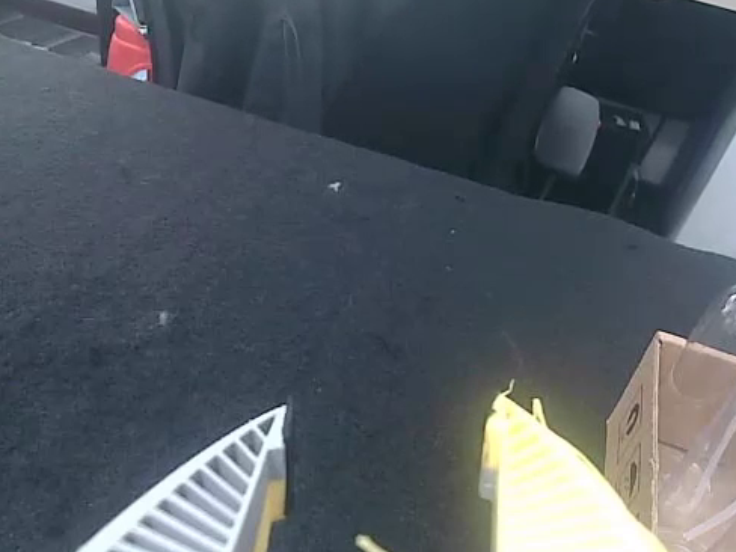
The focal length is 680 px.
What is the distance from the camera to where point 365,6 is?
57.5cm

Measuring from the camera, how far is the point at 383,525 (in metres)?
0.247

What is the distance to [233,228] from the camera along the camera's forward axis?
1.237 ft

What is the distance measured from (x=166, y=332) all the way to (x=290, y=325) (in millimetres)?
56

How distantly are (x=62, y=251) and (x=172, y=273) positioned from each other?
0.182 feet

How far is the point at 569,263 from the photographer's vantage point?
15.78 inches

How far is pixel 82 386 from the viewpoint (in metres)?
0.276

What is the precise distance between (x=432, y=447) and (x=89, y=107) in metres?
0.333

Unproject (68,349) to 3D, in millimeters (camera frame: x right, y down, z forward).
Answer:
(-127, 31, 290)

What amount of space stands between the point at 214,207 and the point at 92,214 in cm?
6.4

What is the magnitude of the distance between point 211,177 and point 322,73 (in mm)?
235

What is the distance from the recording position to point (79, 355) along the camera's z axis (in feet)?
0.945

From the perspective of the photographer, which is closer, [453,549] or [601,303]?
[453,549]

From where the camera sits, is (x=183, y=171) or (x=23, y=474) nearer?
(x=23, y=474)

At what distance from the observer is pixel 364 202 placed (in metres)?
0.420

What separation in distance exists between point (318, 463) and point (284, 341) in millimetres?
69

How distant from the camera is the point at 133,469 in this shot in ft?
0.816

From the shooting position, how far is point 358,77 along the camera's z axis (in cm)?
60.8

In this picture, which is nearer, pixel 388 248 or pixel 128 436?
pixel 128 436

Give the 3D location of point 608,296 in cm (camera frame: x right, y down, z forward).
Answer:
(13.3, 1.1, 38.1)

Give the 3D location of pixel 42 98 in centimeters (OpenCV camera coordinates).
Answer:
(-21.6, -11.8, 46.2)
